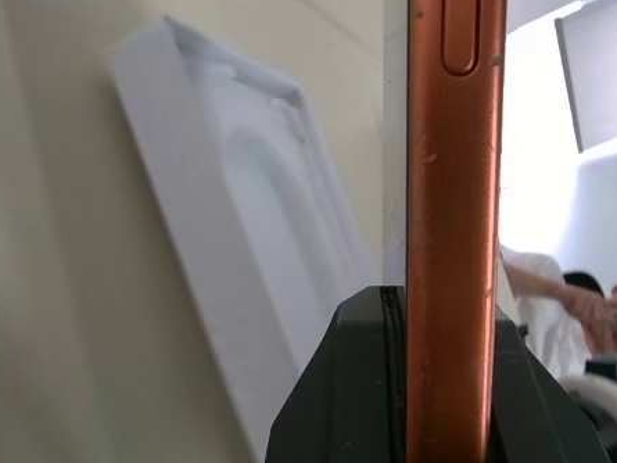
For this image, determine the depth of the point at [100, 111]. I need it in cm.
approximately 15.3 centimeters
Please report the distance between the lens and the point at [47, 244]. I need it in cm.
approximately 12.6 centimeters
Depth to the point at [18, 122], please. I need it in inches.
approximately 5.1 inches
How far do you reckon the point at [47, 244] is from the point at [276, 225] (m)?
approximately 0.098 meters
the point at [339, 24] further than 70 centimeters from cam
no
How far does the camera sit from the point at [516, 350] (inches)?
approximately 2.8 inches
